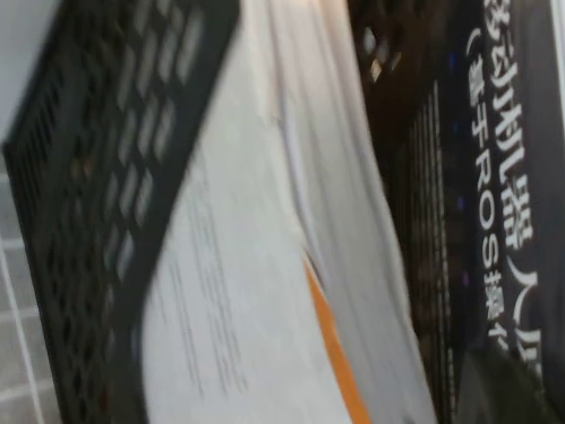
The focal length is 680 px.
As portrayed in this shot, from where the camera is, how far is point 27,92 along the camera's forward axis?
0.40m

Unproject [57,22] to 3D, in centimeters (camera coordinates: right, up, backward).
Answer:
(-10.6, 9.0, -32.9)

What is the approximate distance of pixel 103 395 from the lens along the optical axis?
323mm

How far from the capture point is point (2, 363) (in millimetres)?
388

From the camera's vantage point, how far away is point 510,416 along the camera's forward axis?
86 millimetres

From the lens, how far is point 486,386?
0.10 meters

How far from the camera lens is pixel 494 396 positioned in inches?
3.63

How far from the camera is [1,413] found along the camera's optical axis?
0.38 meters

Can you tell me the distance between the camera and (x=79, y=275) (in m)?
0.33

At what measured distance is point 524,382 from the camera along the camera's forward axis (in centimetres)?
9.5
